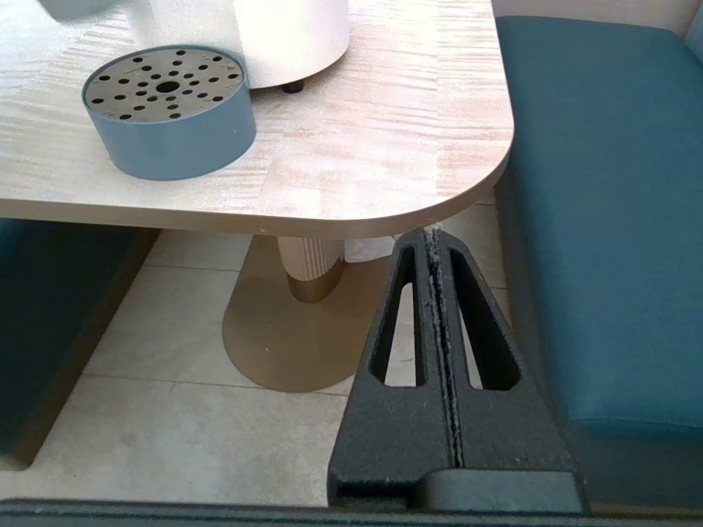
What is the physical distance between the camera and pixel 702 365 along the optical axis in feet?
1.907

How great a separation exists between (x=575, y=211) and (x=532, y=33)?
70.0 cm

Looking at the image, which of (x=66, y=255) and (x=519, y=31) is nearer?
(x=66, y=255)

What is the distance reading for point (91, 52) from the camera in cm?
52.4

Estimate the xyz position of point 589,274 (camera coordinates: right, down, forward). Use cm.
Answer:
(35.9, 1.6, 69.1)

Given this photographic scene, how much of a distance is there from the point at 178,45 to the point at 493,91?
0.290 metres

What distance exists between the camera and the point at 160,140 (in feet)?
1.155

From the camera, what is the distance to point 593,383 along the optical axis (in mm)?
580

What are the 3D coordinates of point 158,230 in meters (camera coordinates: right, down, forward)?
(-0.545, -0.095, 1.388)

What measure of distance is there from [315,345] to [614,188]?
2.350ft

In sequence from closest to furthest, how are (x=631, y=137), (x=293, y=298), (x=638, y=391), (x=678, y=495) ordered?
(x=638, y=391) < (x=678, y=495) < (x=631, y=137) < (x=293, y=298)

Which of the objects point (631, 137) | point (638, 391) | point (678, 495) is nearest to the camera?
point (638, 391)

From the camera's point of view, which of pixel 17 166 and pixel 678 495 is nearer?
pixel 17 166

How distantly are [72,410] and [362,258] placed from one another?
743 millimetres

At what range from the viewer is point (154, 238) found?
1370mm

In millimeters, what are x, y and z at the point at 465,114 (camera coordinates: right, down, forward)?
(104, -136, 428)

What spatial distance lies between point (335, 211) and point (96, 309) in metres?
0.970

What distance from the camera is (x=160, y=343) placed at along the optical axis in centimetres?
115.7

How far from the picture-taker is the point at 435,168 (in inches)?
14.82

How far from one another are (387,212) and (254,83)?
0.632 ft

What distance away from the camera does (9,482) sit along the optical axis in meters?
0.970

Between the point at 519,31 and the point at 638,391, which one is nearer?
the point at 638,391

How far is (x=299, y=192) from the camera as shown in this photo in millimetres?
363
